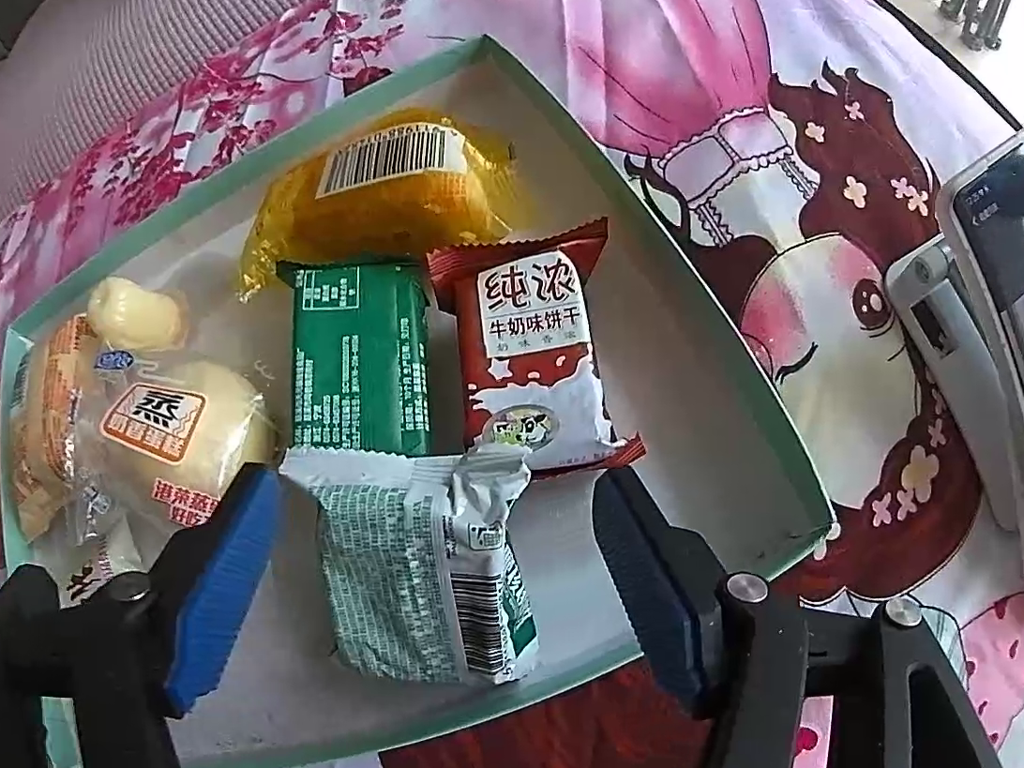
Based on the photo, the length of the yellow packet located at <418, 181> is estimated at 0.096 m.
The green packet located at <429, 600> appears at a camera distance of 0.136 m.
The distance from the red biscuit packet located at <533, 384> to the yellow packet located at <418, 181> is 0.072 m.
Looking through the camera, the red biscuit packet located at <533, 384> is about 0.162 m away.
